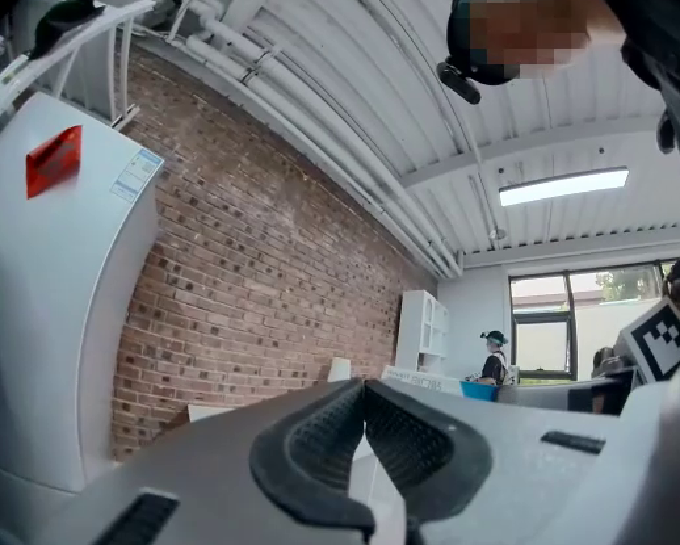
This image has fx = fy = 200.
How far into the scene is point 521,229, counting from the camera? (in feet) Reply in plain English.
About 6.9ft from the camera.
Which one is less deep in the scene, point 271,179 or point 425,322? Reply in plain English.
That would be point 271,179.
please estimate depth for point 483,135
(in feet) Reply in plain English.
I'd estimate 4.1ft.
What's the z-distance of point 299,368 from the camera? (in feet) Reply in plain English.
It's about 4.2ft away.
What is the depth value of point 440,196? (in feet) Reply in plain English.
About 6.7ft from the camera.
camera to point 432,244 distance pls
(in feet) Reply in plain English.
That's 8.0ft.
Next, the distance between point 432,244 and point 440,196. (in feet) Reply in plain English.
2.1ft
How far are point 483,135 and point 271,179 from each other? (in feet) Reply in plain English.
Roughly 5.8ft in a straight line.
